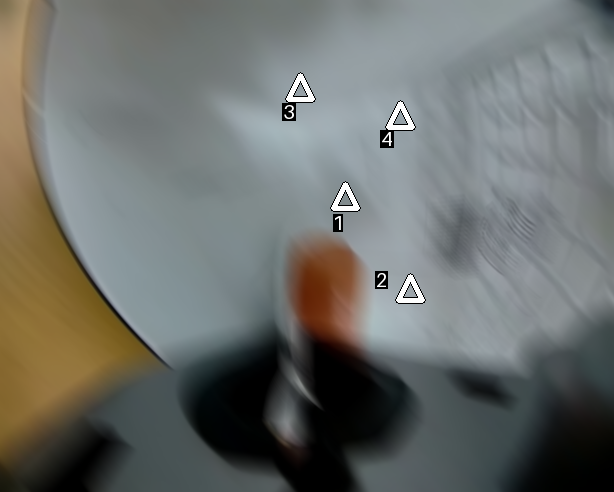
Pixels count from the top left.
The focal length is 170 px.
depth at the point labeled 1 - 7.7 in
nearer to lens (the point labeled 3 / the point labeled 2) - The point labeled 3
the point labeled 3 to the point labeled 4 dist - 4.1 in
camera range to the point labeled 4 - 5.5 in
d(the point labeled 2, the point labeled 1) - 6.7 in
